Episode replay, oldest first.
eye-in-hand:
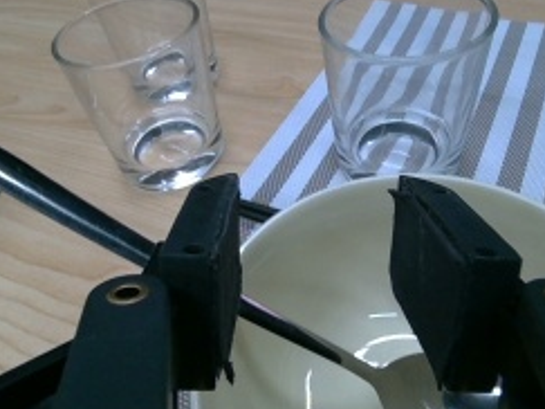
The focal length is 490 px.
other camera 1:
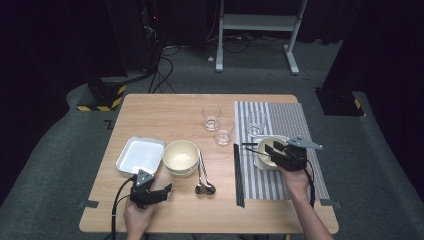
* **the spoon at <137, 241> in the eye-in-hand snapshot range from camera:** 5.0 inches
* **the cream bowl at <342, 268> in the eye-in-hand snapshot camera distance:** 6.8 inches
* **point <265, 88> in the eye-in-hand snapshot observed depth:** 13.0 inches
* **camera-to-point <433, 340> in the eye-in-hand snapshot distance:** 3.2 inches
